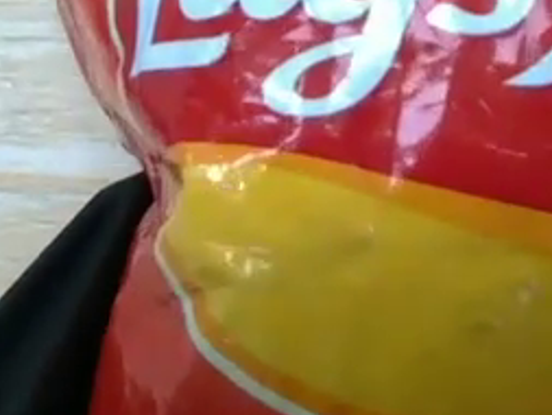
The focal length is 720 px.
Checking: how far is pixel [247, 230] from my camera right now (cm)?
roughly 6.4 cm
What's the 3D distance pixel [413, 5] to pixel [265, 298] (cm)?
roughly 2.9 cm
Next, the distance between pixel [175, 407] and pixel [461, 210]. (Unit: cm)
roughly 3.2 cm
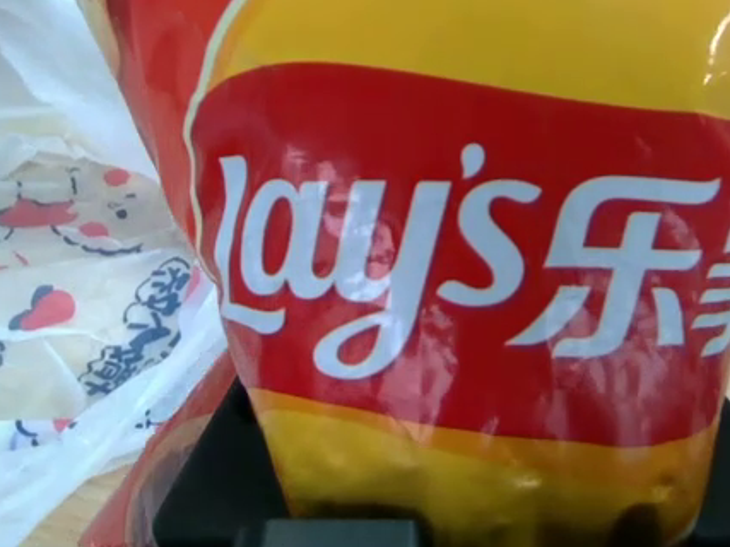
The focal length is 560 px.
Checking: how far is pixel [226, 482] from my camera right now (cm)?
roughly 7.3 cm
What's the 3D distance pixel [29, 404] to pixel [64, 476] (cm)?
roughly 7.5 cm
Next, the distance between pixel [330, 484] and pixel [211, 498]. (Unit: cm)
roughly 1.8 cm
